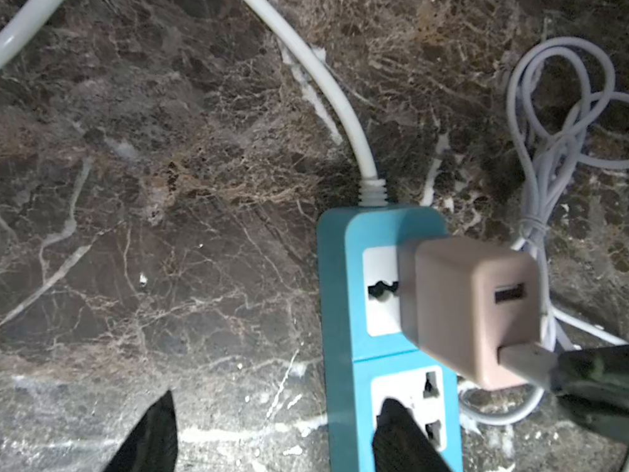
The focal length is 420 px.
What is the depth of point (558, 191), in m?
0.214
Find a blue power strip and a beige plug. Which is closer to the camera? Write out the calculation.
Blue power strip: at (368, 361), depth ≈ 17.2 cm
Beige plug: at (469, 282), depth ≈ 13.4 cm
Comparison: 13.4 < 17.2
Answer: beige plug
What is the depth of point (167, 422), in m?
0.088
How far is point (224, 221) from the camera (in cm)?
19.0
